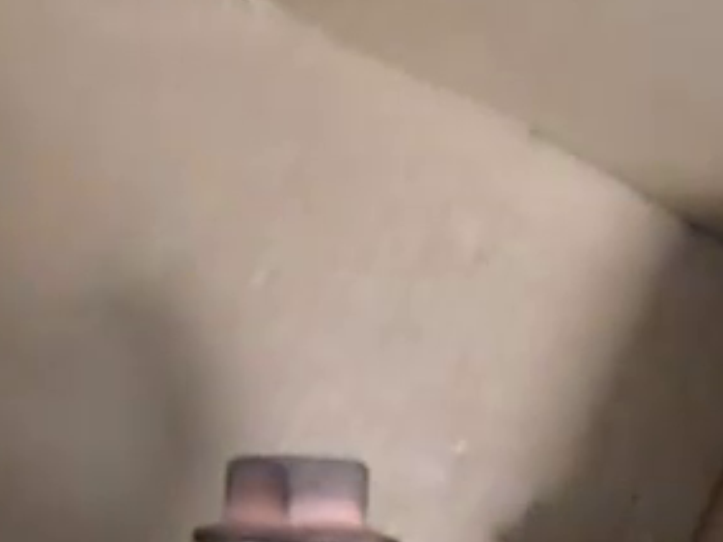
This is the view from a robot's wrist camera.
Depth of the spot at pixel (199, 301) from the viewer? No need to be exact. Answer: about 18 centimeters
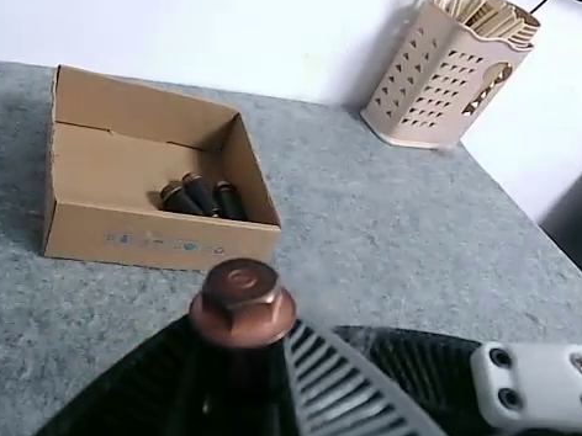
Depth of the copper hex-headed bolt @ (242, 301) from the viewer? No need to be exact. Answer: about 12 centimeters
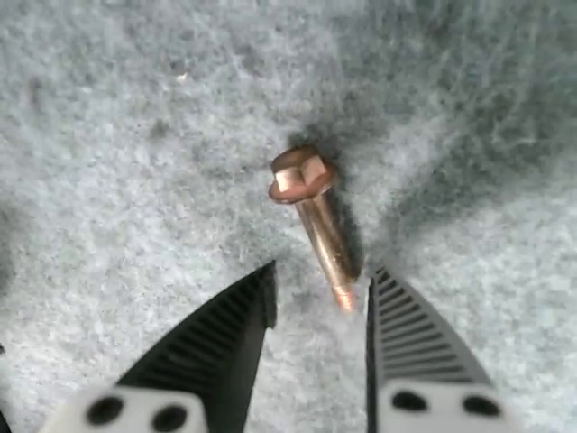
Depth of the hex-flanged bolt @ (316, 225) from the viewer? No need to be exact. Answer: about 12 centimeters
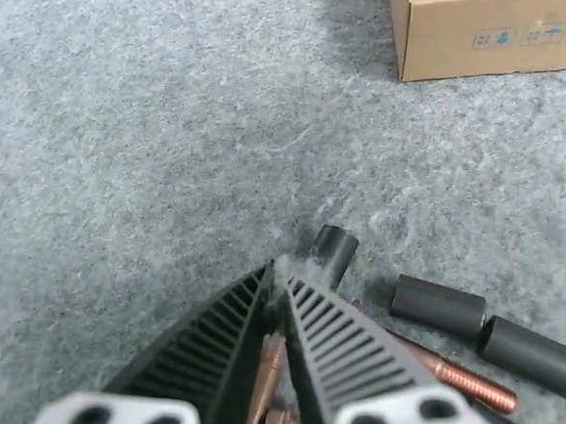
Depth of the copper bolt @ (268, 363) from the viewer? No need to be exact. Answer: about 18 centimeters
